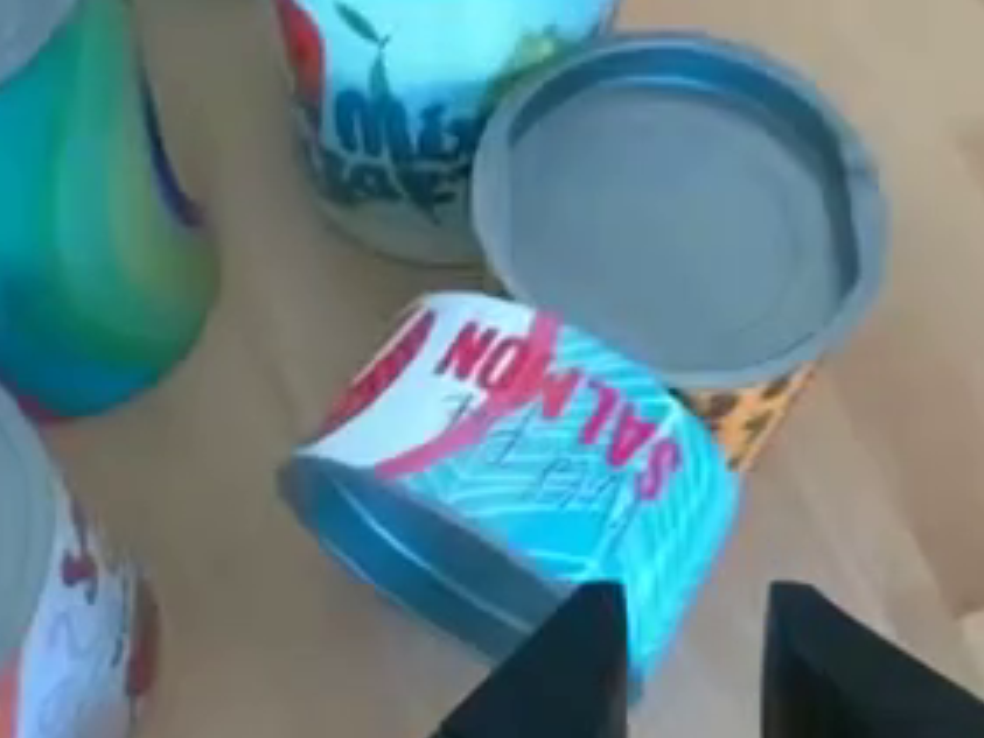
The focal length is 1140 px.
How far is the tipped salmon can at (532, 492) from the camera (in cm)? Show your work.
Real size ≈ 5.7 cm
Edge pixels: (351, 388), (696, 587)
Size in pixels = √((696 − 351)² + (587 − 388)²) = 398 px
Depth = focal length × real size ÷ size in pixels = 1140 × 5.7 ÷ 398 = 16.3 cm
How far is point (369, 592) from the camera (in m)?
0.207
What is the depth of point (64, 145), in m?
0.159
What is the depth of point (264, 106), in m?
0.245
